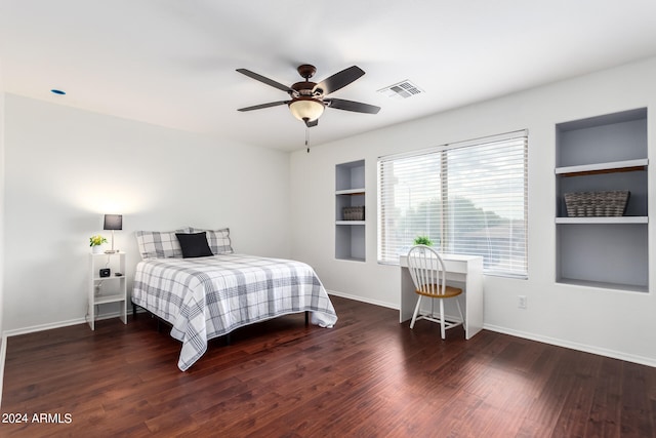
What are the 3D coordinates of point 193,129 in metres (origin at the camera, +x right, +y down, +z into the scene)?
(-1.93, -1.28, 4.72)

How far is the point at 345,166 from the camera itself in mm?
5500

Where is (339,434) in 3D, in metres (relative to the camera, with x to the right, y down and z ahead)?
(0.07, 1.19, 1.82)

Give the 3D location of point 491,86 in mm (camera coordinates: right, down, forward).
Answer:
(1617, -1308, 3262)

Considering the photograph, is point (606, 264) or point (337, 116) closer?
point (606, 264)

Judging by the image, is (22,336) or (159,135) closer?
(22,336)

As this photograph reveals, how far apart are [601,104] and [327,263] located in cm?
394

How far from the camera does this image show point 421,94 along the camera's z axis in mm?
3465

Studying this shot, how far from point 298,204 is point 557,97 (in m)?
4.05

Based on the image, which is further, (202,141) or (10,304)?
(202,141)

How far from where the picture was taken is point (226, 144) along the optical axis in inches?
206

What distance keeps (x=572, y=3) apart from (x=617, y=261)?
7.79 feet

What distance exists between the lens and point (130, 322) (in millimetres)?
3865

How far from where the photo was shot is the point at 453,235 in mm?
3998

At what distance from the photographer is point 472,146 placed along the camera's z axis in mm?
3809

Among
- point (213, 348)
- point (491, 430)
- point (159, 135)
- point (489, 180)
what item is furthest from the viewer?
point (159, 135)

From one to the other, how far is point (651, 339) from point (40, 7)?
4998mm

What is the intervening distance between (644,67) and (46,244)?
237 inches

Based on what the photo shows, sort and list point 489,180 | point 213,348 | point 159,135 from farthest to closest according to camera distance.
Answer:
point 159,135 > point 489,180 > point 213,348

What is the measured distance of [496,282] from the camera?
354 cm

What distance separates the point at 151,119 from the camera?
4.25m

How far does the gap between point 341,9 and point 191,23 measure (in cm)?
101

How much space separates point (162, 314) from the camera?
332 centimetres
